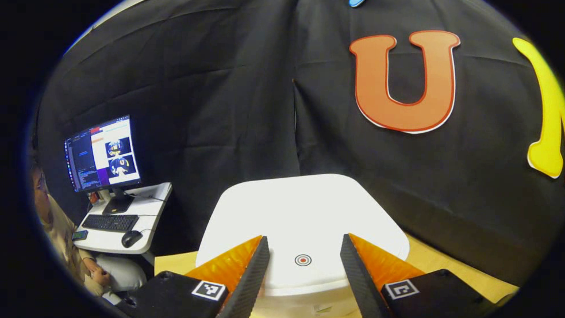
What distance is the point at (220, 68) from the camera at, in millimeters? Its depth is about 626 mm.
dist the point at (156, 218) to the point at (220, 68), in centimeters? It comes to 72.3 cm.
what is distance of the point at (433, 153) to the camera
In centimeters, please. It's about 29.0 cm away.
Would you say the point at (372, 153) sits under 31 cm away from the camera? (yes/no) No.
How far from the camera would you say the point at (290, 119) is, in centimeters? I'd estimate 72.2 cm.
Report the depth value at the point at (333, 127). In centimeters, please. It's roughly 56.5 cm from the lens.
